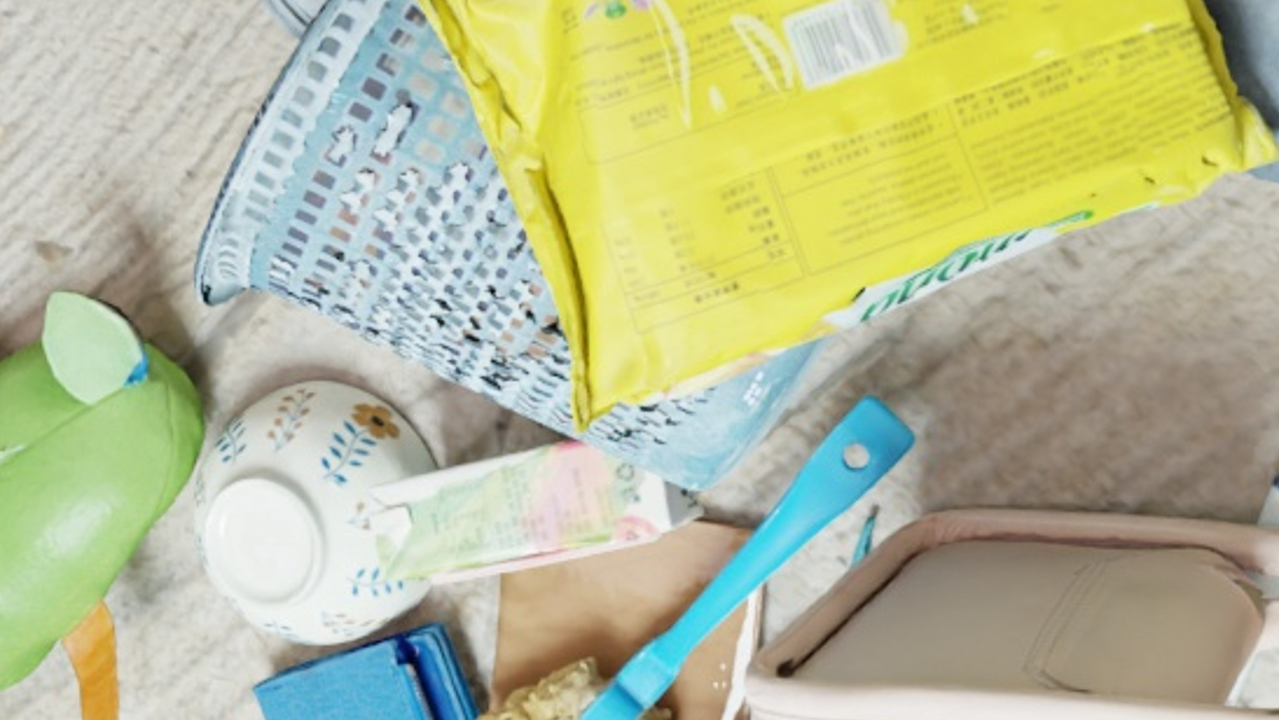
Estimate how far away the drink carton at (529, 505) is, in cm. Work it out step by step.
Edges: (376, 558), (682, 492)
Real size ≈ 12.3 cm
Apparent size = sqrt((682 - 376)^2 + (558 - 492)^2) = 313 px
Focal length ≈ 2150 px
Depth = focal length * real size / apparent size = 2150 * 12.3 / 313 = 84.5 cm
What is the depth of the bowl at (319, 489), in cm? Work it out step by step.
Edges: (316, 380), (316, 647)
Real size ≈ 11.3 cm
Apparent size = 647 - 380 = 267 px
Depth = focal length * real size / apparent size = 2150 * 11.3 / 267 = 91.0 cm
